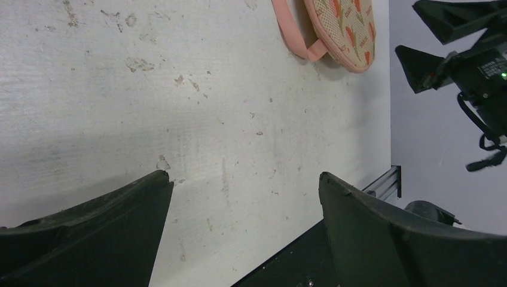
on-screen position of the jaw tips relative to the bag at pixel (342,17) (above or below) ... below
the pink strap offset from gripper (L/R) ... right by 82 millimeters
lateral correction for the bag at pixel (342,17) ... right by 120 millimeters
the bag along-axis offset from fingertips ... 263 millimeters
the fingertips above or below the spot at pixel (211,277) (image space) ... above
